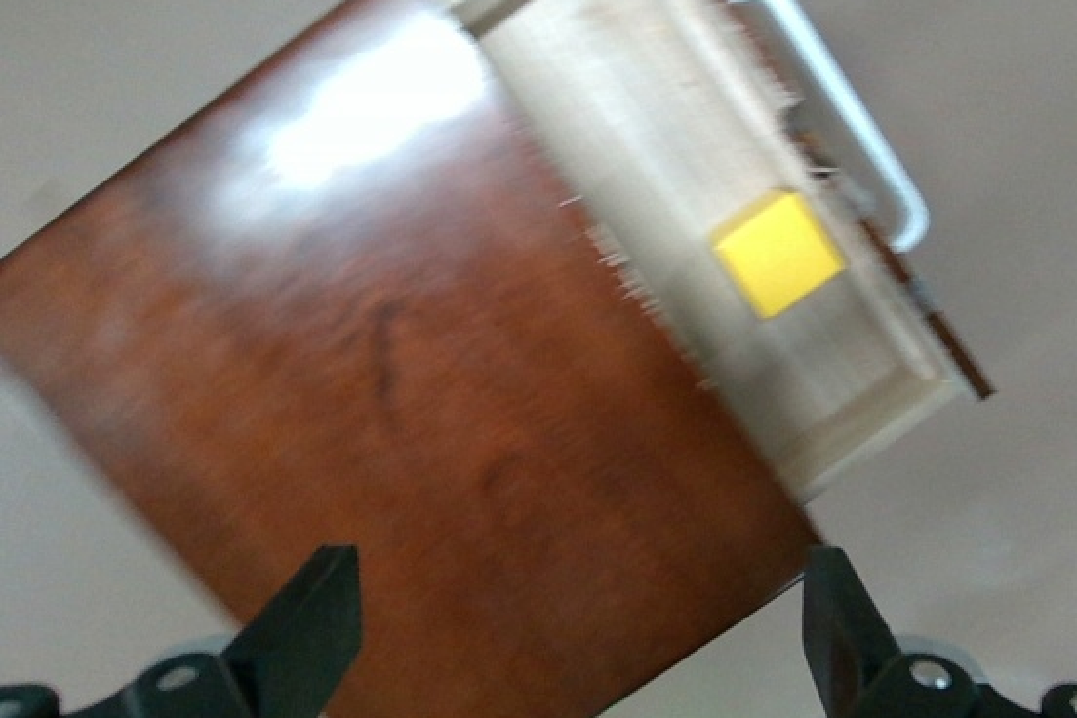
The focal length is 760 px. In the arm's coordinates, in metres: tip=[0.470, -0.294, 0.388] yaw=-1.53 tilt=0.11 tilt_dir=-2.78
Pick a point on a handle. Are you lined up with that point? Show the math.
Handle: pixel (791, 22)
Where the gripper would land: (593, 335)
Error right in the picture ≈ 0.116 m
Error up in the picture ≈ 0.152 m
Picture right, in the arm's axes = (cos(yaw), sin(yaw)) = (cos(-1.53), sin(-1.53)) = (0.041, -0.999)
Picture up, in the arm's axes = (-sin(yaw), cos(yaw)) = (0.999, 0.041)
Move = error right * picture right + error up * picture up = 0.116 * (0.041, -0.999) + 0.152 * (0.999, 0.041) = (0.157, -0.110) m
Goal = tip + move = (0.470, -0.294) + (0.157, -0.110) = (0.627, -0.404) m
Distance to move = sqrt(0.157^2 + (-0.110)^2) = 0.192 m
Lined up (within 0.02 m)? 0.192 >= 0.02, so no
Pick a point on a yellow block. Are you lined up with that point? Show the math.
Yellow block: pixel (777, 252)
Where the gripper would land: (593, 335)
Error right in the picture ≈ 0.095 m
Error up in the picture ≈ 0.029 m
Picture right, in the arm's axes = (cos(yaw), sin(yaw)) = (cos(-1.53), sin(-1.53)) = (0.041, -0.999)
Picture up, in the arm's axes = (-sin(yaw), cos(yaw)) = (0.999, 0.041)
Move = error right * picture right + error up * picture up = 0.095 * (0.041, -0.999) + 0.029 * (0.999, 0.041) = (0.033, -0.094) m
Goal = tip + move = (0.470, -0.294) + (0.033, -0.094) = (0.503, -0.388) m
Distance to move = sqrt(0.033^2 + (-0.094)^2) = 0.100 m
Lined up (within 0.02 m)? 0.100 >= 0.02, so no
